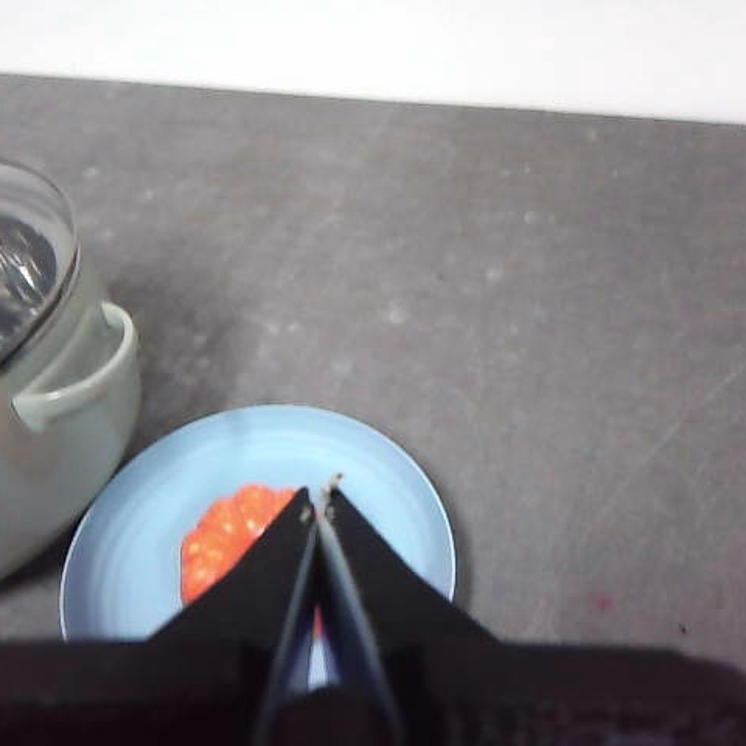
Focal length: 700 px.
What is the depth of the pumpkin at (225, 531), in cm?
33.1
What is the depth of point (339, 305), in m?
0.532
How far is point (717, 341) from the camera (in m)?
0.474
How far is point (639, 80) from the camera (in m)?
0.674
